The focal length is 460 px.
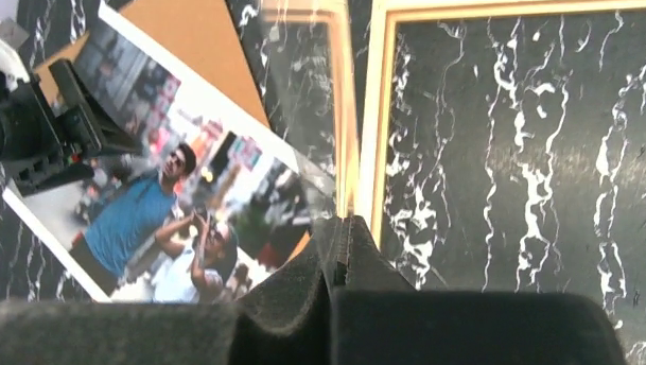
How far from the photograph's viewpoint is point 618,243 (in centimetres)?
35.5

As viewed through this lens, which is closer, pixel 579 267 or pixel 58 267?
pixel 579 267

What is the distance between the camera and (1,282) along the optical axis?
662 millimetres

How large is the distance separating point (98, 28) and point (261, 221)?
343mm

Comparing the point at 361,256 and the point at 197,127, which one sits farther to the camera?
the point at 197,127

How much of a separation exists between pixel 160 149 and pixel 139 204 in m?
0.070

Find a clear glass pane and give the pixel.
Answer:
[302,50]

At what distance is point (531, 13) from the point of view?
38.7 centimetres

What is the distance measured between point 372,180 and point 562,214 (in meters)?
0.171

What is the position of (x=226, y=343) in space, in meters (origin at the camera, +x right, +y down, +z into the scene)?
(-0.007, 0.012, 0.036)

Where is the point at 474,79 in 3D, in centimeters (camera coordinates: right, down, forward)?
(13.9, -9.5, 40.8)

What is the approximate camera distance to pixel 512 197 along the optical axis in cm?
39.1

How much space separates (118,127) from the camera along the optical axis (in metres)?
0.519

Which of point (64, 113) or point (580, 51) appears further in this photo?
point (64, 113)

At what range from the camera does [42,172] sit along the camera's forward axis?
0.478m

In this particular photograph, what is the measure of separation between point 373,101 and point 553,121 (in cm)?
16.1

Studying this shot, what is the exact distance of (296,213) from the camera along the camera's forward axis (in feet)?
1.552

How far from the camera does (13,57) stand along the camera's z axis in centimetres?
46.0
